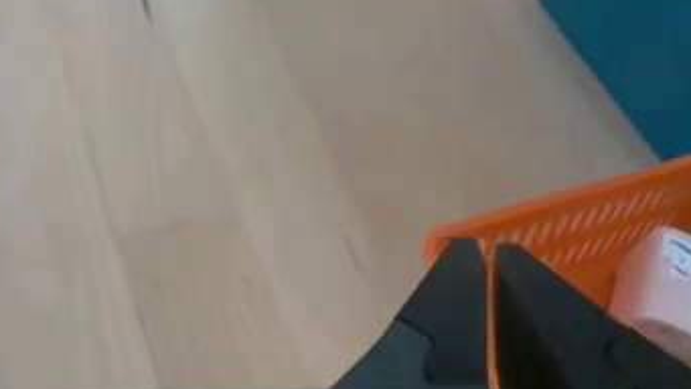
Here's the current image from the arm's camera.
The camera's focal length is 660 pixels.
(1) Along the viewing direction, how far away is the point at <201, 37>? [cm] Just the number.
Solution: 32.5
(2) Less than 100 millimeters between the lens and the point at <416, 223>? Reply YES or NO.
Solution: NO.
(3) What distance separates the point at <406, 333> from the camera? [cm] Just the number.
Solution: 7.6
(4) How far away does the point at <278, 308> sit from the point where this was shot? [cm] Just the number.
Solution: 25.6
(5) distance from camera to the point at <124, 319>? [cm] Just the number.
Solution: 24.8
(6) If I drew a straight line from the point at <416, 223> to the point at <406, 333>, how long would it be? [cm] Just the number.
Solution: 20.8
